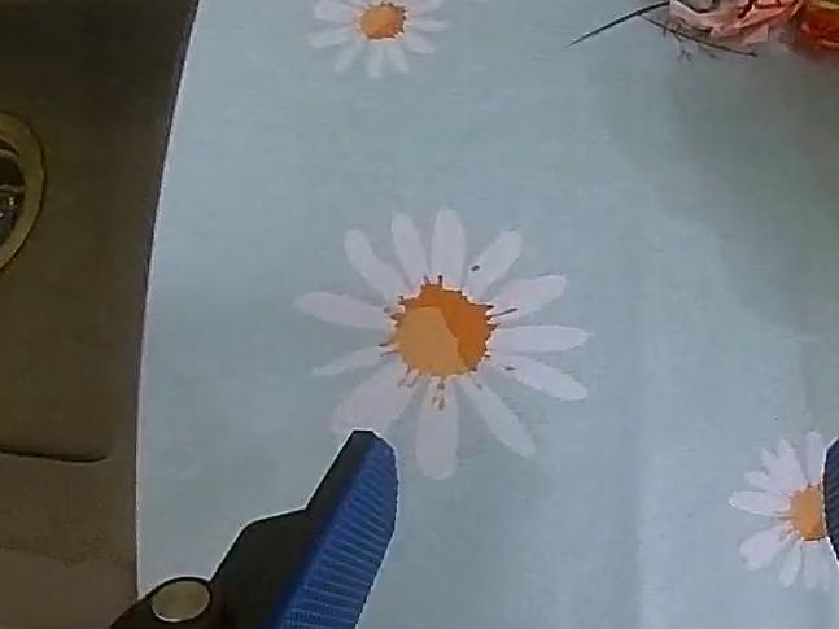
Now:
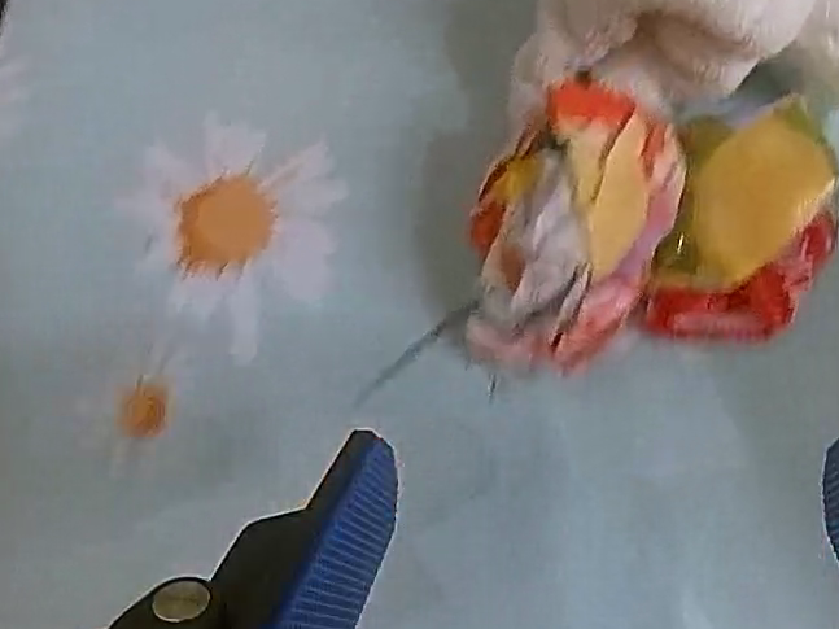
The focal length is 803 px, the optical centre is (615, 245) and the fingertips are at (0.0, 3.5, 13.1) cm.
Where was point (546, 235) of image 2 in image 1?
out of view
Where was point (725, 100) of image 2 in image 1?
out of view
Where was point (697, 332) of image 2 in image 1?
out of view
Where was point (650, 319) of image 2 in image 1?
[805, 29]
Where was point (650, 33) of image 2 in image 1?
out of view
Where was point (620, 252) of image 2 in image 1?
out of view
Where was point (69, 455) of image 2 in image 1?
[307, 45]
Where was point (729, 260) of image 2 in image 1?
out of view
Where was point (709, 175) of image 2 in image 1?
out of view
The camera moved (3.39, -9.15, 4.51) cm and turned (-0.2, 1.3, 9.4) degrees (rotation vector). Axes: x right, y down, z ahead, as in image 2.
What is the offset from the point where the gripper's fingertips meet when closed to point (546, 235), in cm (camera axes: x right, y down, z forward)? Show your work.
Same point in image 1: out of view, so can't triangulate
Depth by eye ≈ 15.9 cm
Right of the camera = (x - centre x) · depth / focal length = (546 - 615) · 15.9 / 803 = -1.4 cm
Down from the camera = (y - centre y) · depth / focal length = (235 - 245) · 15.9 / 803 = -0.2 cm
Offset = (right, down, depth) - fingertips = (-1.4, -0.2, 15.9) - (0.0, 3.5, 13.1) = (-1.4, -3.7, 2.8) cm
If I closed now, would that point be between the fingertips? no
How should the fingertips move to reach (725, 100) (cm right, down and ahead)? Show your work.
Same point in image 1: out of view, so can't triangulate
Depth by eye ≈ 21.6 cm
Right of the camera = (x - centre x) · depth / focal length = (725 - 615) · 21.6 / 803 = 3.0 cm
Down from the camera = (y - centre y) · depth / focal length = (100 - 245) · 21.6 / 803 = -3.9 cm
Offset = (right, down, depth) - fingertips = (3.0, -3.9, 21.6) - (0.0, 3.5, 13.1) = (3.0, -7.4, 8.5) cm
If I closed now, would that point be between the fingertips? no
